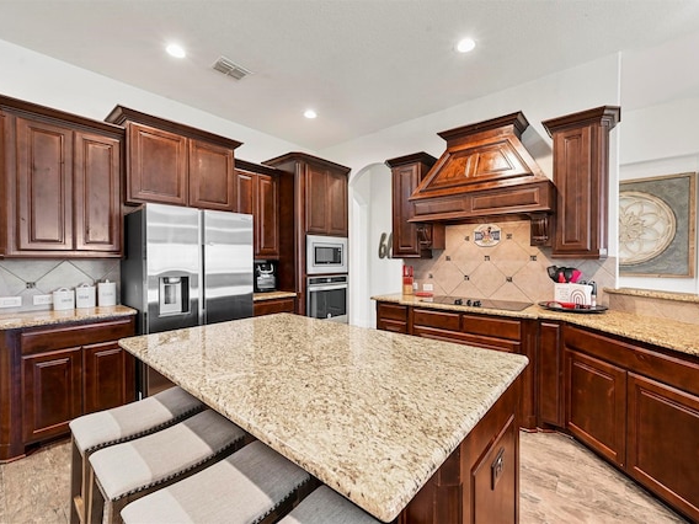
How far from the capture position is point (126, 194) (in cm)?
297

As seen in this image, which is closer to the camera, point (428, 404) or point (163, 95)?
point (428, 404)

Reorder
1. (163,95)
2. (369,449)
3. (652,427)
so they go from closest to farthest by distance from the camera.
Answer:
(369,449) < (652,427) < (163,95)

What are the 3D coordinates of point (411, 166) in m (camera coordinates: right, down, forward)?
(0.71, -1.08, 3.72)

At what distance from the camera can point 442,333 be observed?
307 cm

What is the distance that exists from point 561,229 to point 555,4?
163cm

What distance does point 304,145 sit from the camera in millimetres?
5140

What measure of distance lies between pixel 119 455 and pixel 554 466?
2.45 metres

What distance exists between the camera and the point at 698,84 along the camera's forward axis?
10.3 feet

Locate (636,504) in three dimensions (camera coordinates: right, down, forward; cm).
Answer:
(160, 135, 180)

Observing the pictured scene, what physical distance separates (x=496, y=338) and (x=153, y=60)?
12.5 feet

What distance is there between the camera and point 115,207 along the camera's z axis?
2.94 m

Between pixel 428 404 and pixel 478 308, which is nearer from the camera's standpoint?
pixel 428 404

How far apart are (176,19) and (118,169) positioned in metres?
1.32

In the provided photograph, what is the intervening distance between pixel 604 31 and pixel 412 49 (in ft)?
4.79

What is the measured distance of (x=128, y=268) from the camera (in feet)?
9.95

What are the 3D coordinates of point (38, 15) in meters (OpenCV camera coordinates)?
(-2.23, -1.78, 2.46)

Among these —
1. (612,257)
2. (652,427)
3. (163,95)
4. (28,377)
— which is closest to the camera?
(652,427)

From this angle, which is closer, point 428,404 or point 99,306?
point 428,404

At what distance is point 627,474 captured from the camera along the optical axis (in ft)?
6.43

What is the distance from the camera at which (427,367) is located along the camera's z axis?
1.25 m

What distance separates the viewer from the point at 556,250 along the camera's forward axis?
2.81 m

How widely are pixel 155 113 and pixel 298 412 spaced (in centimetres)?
385
